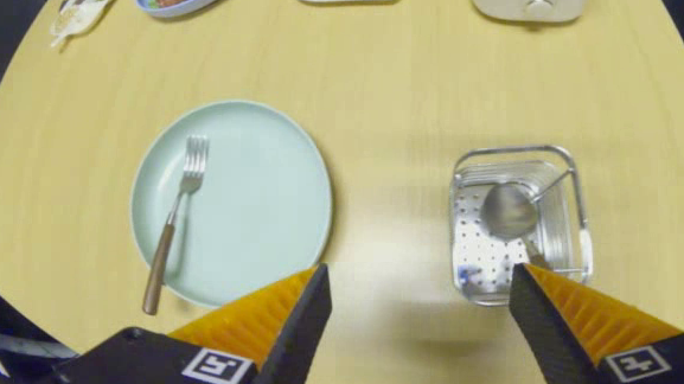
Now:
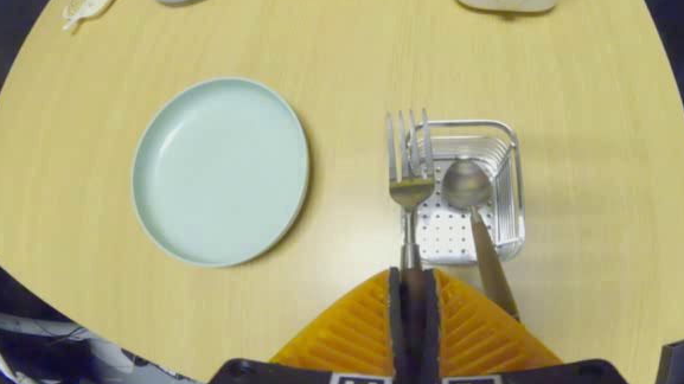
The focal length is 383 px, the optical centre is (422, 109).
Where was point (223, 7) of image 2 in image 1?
[221, 22]
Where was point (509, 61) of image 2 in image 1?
[538, 74]
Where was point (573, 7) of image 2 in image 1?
[597, 16]
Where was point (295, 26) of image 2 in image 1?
[304, 41]
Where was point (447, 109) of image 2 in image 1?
[478, 128]
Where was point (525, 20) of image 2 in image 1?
[551, 31]
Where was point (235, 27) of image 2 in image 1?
[237, 43]
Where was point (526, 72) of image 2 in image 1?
[557, 86]
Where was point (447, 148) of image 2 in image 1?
[487, 173]
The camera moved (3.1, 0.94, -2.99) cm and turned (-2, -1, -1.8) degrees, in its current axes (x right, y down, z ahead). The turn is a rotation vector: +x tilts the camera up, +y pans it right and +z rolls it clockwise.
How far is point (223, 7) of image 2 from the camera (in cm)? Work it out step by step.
Same point in image 1: (221, 22)
Lens distortion: too large to triangulate
Depth: about 45.8 cm
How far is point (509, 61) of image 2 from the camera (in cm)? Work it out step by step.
Same point in image 1: (538, 74)
Lens distortion: too large to triangulate
Depth: about 39.2 cm
